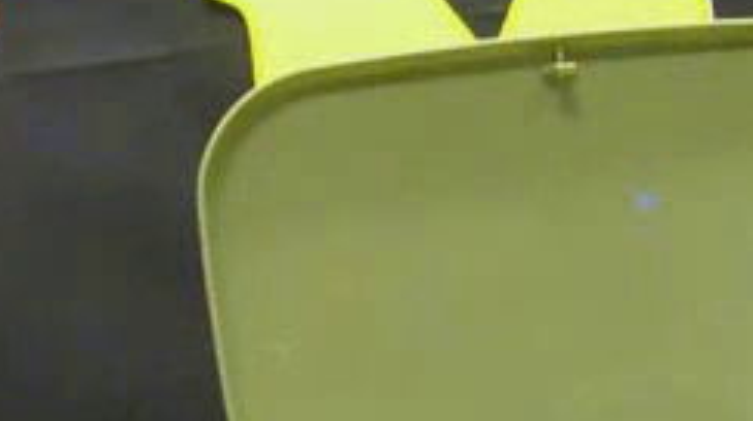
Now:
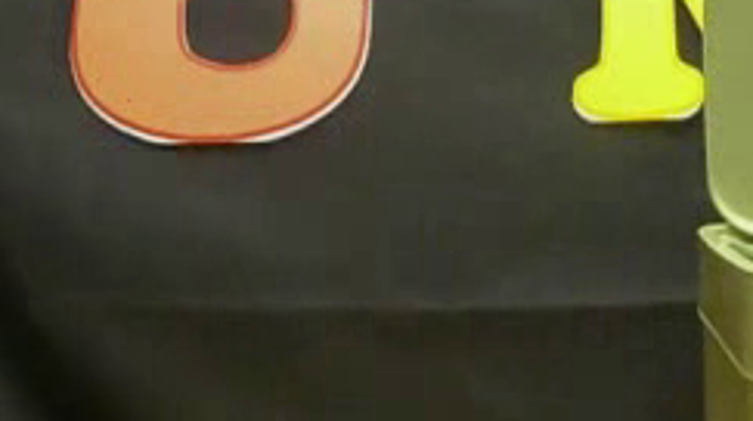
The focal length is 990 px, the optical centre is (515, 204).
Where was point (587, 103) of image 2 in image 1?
hidden
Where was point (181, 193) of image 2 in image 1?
out of view
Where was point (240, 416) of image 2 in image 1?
out of view
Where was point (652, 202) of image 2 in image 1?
out of view
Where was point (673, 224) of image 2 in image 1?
out of view
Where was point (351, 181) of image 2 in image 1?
out of view
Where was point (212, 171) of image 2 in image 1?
out of view
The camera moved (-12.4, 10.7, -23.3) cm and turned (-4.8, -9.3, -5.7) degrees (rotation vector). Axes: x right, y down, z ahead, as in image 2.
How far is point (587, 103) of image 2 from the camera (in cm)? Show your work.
Same point in image 1: hidden, so can't triangulate
Estimated depth ≈ 80.1 cm
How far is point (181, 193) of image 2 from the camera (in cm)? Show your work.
Same point in image 1: out of view, so can't triangulate
Estimated depth ≈ 79.0 cm
